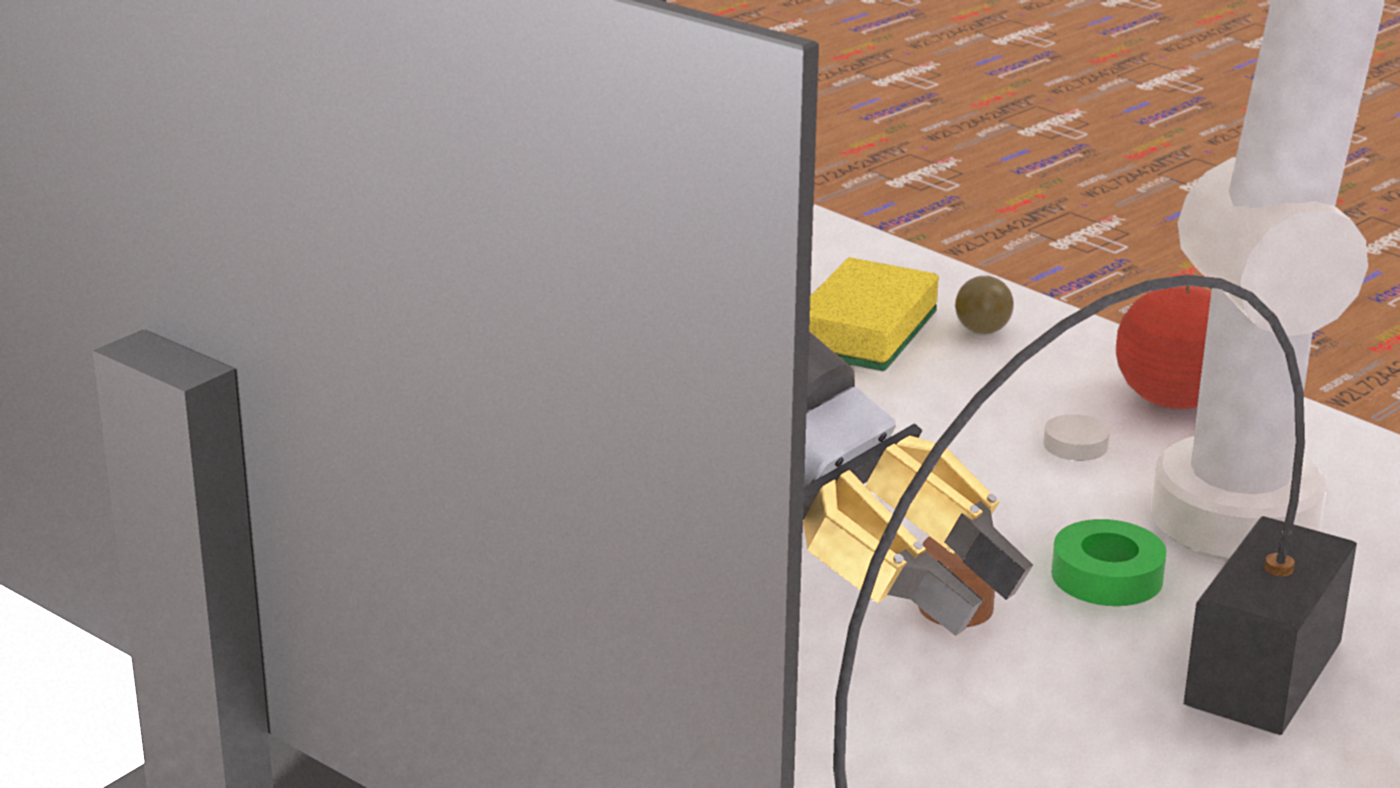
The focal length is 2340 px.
What is the Euclidean distance between the cap at pixel (1076,437) and the sponge at pixel (872,310)? A rough figure will do. Reply in plain English.
The direct distance between the cap at pixel (1076,437) and the sponge at pixel (872,310) works out to 18 centimetres.
How far away does the cap at pixel (1076,437) sit from the point where this was shot? A rough figure will do. Reply in plain English.
The distance between the lens and the cap at pixel (1076,437) is 143 centimetres.
Report the depth value at the sponge at pixel (872,310). A rough figure will do. Reply in plain English.
The distance between the lens and the sponge at pixel (872,310) is 155 centimetres.
Is the separation between the ball at pixel (984,304) and the camera under 83 centimetres?
no
How far is the surface at (1331,698) from where the picture was taken? A rough figure will do. Reply in plain English.
From the lens, the surface at (1331,698) is about 121 centimetres away.
